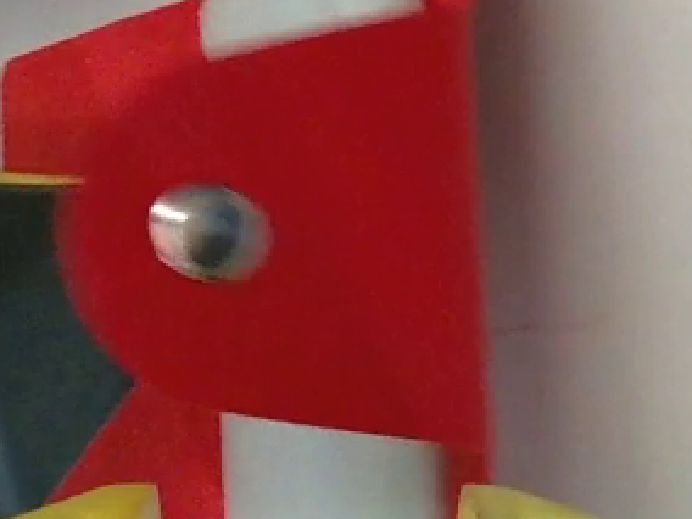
(1) What is the distance between the camera and pixel (x=1, y=410) in cm? No need to be exact. Write numbers in words.
Solution: Fourteen centimetres.
(2) Is pixel (x=84, y=1) further away from the camera than pixel (x=69, y=398)?
Solution: Yes.
(3) Pixel (x=62, y=317) and pixel (x=622, y=166): which one is nearer to the camera?
Solution: Pixel (x=622, y=166).
(4) Give me the range from the camera to pixel (x=646, y=91). Use cm. No need to be exact. Write numbers in words.
Solution: Twelve centimetres.
(5) Tell me the distance from the viewpoint to pixel (x=615, y=259). Use cm. No need to be exact. Write numbers in words.
Solution: Twelve centimetres.
(6) Measure the straight-line distance from pixel (x=1, y=410) to pixel (x=615, y=259). Use cm. No need to be exact. Write numbers in words.
Solution: Nine centimetres.
(7) What is the distance between pixel (x=84, y=1) and pixel (x=62, y=317), measured point to point in cm? No need to be exact. Write numbers in words.
Solution: Eleven centimetres.
(8) So how far is pixel (x=622, y=166) from pixel (x=69, y=398) in cm? No need to be exact. Write numbers in words.
Solution: Nine centimetres.
